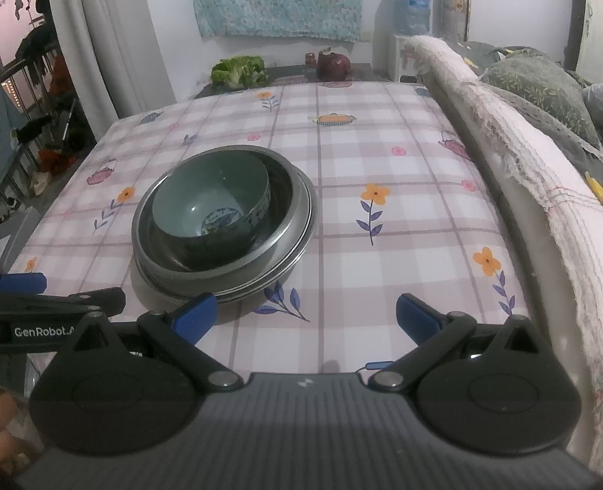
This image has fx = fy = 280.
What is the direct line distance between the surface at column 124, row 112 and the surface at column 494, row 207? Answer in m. 1.954 m
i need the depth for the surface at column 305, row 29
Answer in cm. 171.0 cm
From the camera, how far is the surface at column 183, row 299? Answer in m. 0.206 m
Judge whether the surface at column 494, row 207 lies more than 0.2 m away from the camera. Yes
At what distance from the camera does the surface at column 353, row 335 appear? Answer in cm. 21.8 cm
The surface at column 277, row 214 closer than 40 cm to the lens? Yes
